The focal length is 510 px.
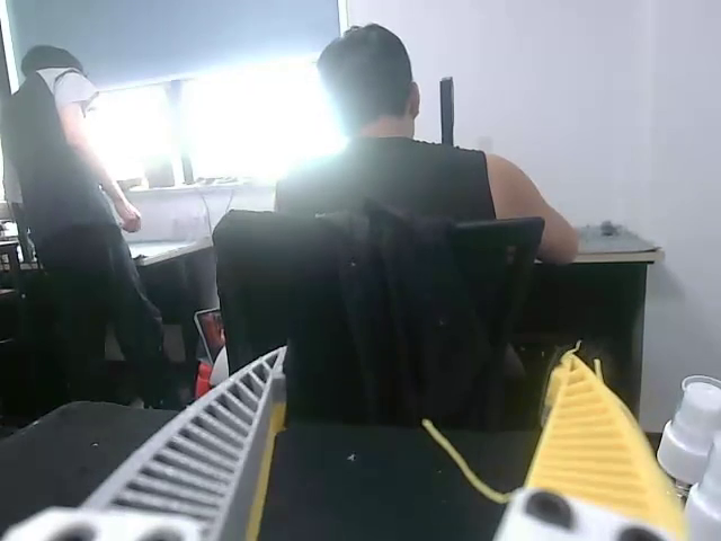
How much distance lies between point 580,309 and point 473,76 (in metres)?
0.79

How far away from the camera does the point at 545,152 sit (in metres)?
1.58

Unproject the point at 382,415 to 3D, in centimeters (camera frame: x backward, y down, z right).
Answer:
(-68.9, 20.4, 4.7)

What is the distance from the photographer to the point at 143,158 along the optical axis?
238.7 centimetres

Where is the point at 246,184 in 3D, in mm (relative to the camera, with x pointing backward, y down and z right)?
(-2267, -356, -451)

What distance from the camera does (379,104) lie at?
2.952 feet

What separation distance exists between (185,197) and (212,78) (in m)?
0.54

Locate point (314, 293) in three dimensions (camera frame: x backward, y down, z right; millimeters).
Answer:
(-684, 39, -44)

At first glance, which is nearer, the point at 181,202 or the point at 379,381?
the point at 379,381

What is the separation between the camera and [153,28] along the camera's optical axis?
2.24m

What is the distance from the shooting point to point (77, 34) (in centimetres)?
234.0

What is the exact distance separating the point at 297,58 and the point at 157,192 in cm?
89.2

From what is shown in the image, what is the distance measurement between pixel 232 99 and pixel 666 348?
73.97 inches

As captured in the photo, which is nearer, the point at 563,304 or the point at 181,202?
the point at 563,304

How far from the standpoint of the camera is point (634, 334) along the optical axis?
4.693 ft

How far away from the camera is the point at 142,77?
2294 millimetres

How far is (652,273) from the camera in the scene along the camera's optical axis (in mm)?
1414

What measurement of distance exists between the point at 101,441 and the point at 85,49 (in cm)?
231.3

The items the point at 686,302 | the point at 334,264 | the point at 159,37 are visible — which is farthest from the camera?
the point at 159,37

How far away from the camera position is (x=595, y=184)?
4.993 feet

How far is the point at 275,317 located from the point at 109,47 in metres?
2.14

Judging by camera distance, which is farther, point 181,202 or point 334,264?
point 181,202

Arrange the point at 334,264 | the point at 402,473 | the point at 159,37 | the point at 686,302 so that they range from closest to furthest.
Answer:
the point at 402,473, the point at 334,264, the point at 686,302, the point at 159,37
